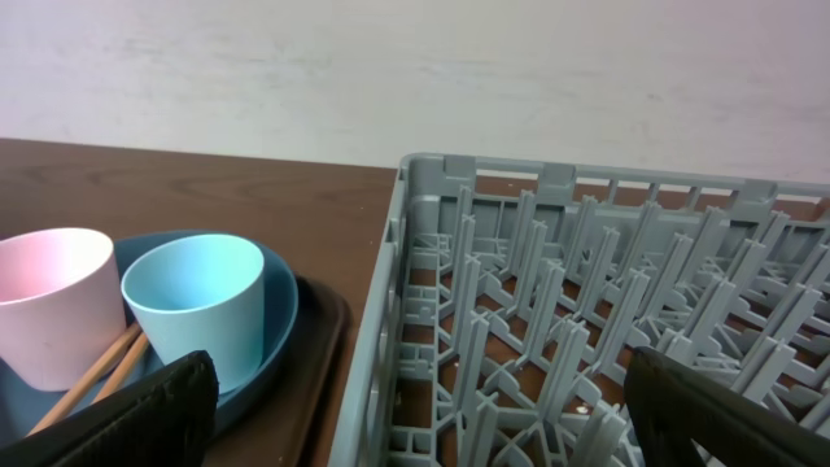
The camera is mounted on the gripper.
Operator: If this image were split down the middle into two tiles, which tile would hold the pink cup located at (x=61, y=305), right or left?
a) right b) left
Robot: b) left
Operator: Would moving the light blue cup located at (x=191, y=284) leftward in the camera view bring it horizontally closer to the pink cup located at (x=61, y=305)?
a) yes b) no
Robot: a) yes
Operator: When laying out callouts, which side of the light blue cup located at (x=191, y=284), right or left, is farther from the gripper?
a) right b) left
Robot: b) left
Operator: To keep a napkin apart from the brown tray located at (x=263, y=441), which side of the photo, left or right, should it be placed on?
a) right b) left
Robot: a) right
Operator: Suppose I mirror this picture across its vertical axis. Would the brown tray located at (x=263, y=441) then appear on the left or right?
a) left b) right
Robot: b) right
